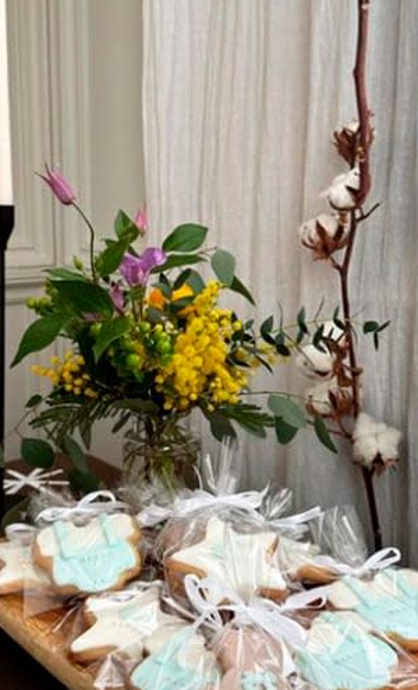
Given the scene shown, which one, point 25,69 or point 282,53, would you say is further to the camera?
point 25,69

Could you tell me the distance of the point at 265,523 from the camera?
1.92 feet

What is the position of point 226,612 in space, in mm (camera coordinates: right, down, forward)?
(10, 161, 508)

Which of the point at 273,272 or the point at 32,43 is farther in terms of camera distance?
the point at 32,43

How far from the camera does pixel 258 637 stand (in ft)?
1.55

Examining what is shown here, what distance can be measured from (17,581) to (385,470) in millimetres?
399

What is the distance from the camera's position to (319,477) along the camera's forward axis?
876 millimetres

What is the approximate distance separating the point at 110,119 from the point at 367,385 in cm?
63

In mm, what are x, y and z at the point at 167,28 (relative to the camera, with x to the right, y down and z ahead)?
(-51, -391, 983)

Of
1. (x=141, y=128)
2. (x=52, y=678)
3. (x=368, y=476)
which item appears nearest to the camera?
(x=52, y=678)

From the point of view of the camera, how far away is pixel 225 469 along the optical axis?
61 cm

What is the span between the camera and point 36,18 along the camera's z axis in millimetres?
1179

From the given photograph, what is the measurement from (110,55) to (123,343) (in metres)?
0.74

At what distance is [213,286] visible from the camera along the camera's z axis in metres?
0.64

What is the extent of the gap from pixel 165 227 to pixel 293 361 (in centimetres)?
25

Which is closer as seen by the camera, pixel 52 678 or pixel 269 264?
pixel 52 678

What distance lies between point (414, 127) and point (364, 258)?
0.14 m

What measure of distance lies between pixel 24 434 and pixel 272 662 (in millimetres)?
866

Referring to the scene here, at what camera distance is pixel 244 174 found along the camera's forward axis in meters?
0.93

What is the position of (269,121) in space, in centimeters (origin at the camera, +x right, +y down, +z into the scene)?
(7, -24, 88)

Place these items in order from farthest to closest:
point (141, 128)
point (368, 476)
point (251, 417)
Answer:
point (141, 128), point (368, 476), point (251, 417)

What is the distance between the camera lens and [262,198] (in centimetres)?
90

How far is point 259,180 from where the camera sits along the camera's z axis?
2.96 ft
